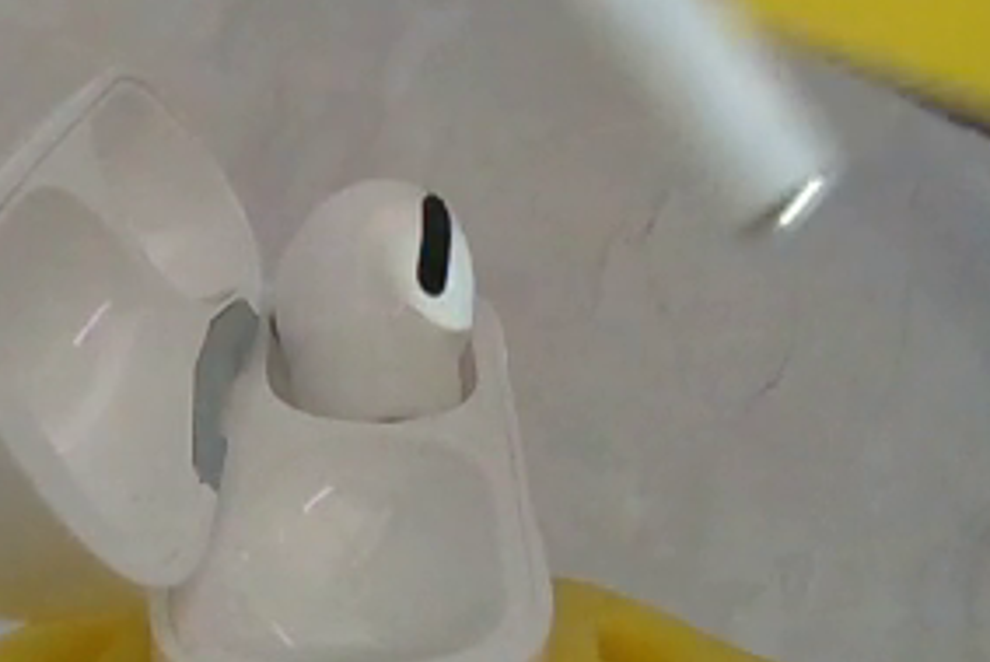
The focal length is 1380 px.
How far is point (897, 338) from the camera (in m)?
0.477
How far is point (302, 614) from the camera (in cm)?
6.8
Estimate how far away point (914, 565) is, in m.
0.394
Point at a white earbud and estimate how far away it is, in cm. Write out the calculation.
Pixel: (372, 292)
Opposite edges: (271, 301), (474, 301)
Apparent size = 474 - 271 = 203 px
Actual size ≈ 1.3 cm
Depth = focal length * actual size / apparent size = 1380 * 1.3 / 203 = 8.8 cm
